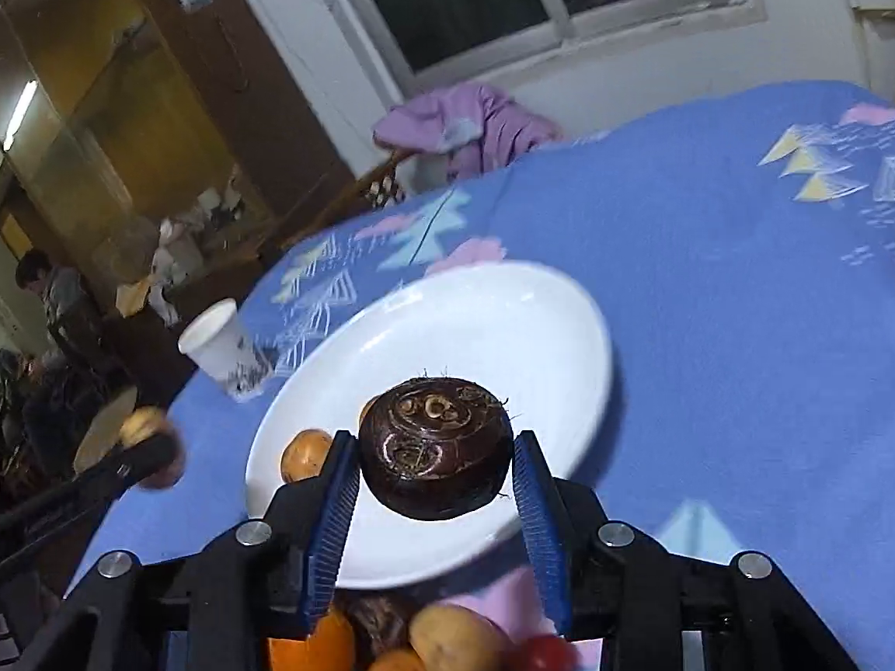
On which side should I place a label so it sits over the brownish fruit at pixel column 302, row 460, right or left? Left.
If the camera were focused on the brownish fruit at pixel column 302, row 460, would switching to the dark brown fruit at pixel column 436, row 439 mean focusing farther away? No.
